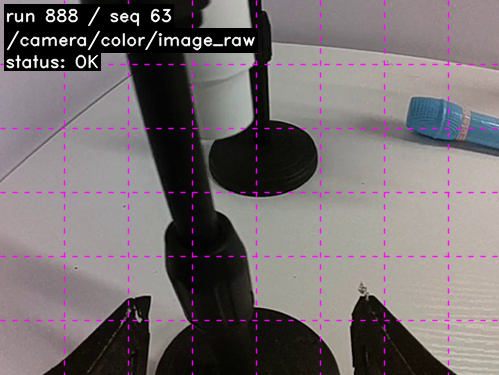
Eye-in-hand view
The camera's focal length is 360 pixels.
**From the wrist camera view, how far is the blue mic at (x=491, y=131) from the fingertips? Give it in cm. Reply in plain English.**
About 36 centimeters from the blue mic at (x=491, y=131).

